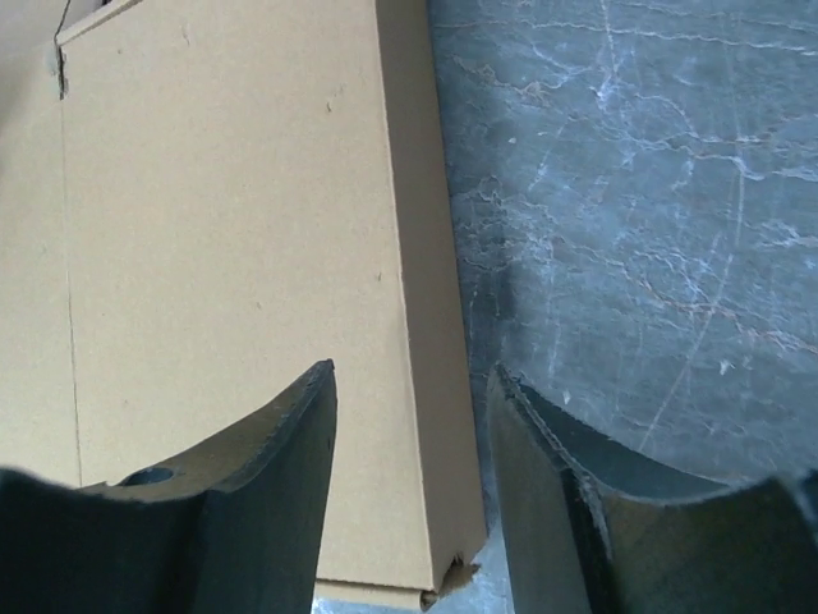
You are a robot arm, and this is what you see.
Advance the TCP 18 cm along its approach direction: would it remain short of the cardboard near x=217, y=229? No
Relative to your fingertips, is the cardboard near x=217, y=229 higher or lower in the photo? Higher
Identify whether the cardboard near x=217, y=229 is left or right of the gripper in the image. Left
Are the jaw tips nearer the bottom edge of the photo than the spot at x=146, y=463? No
